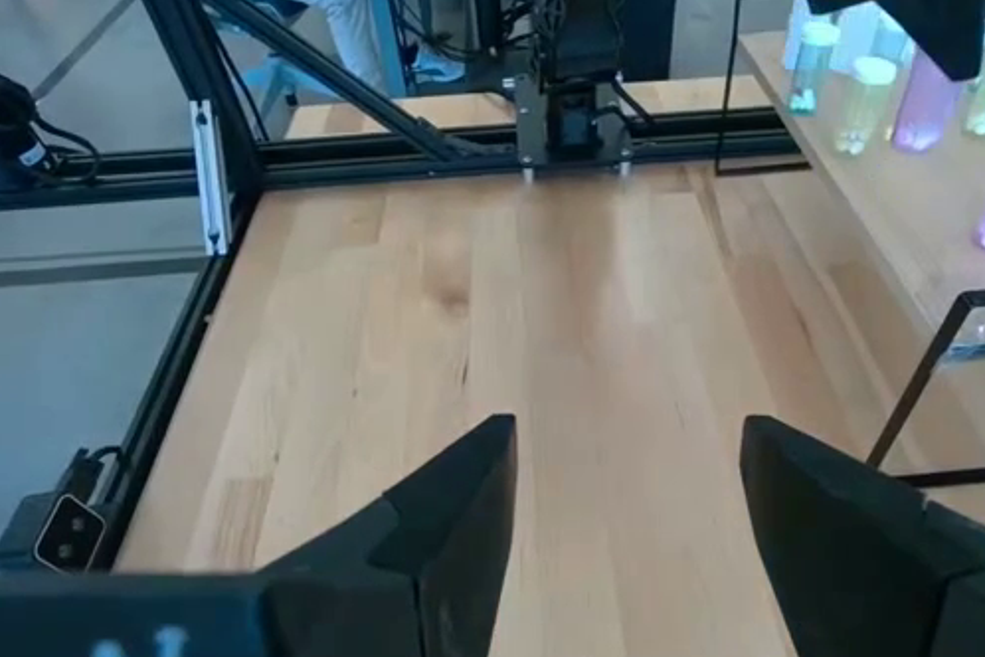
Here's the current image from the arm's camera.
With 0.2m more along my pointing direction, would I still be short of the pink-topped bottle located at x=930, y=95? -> Yes
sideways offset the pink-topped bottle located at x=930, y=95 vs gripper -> 175mm right
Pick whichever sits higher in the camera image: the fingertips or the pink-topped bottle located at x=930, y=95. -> The pink-topped bottle located at x=930, y=95
